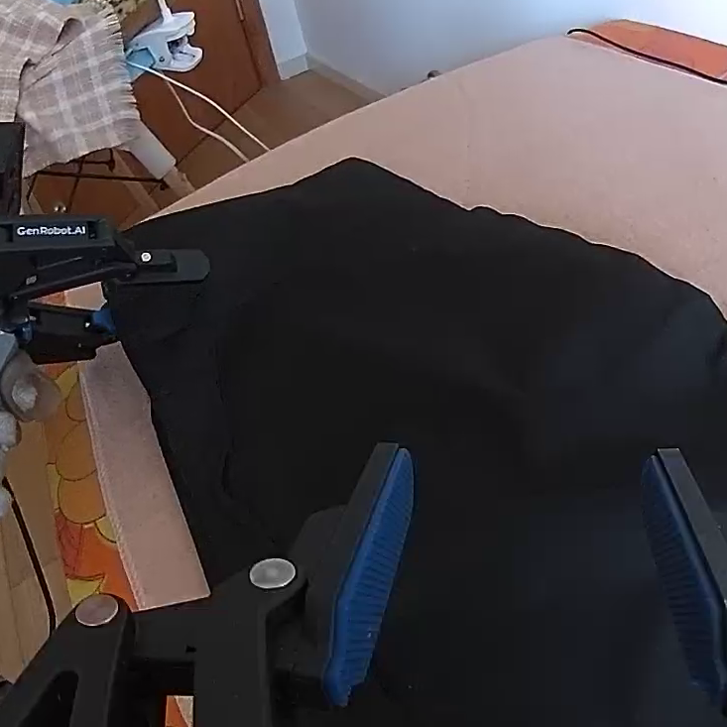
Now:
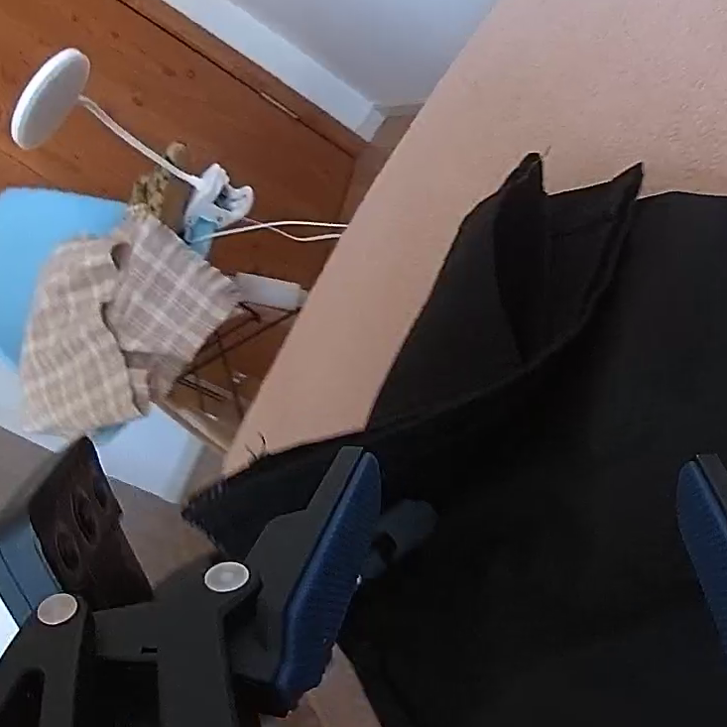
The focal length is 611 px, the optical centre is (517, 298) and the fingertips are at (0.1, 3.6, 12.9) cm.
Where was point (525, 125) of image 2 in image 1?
[505, 154]
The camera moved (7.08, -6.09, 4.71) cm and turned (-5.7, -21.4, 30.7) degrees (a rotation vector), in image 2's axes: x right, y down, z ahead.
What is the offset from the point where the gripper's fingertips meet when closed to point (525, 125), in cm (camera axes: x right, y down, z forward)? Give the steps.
Same point in image 1: (505, 154)
Lens distortion: small
Without the rotation = (505, 154) rotated by (5.7, 21.4, -30.7) degrees = (637, 49)
Disparity in x = 637 − 525 = 112 px
Pixels from centre = 637 − 517 = 120 px
Depth = (focal length × move right − pixels from centre × move ahead) ÷ disparity = (611 × 7.08 − 120 × 4.71) ÷ 112 = (4325.88 − 565.2) ÷ 112 = 3760.68 ÷ 112 = 33.6 cm
Right of the camera ≈ 0.4 cm
Down from the camera ≈ -9.8 cm
From the fingertips = (right, down, depth) − fingertips = (0.4, -9.8, 33.6) − (0.1, 3.6, 12.9) = (0.3, -13.4, 20.7) cm
Between the fingers? no
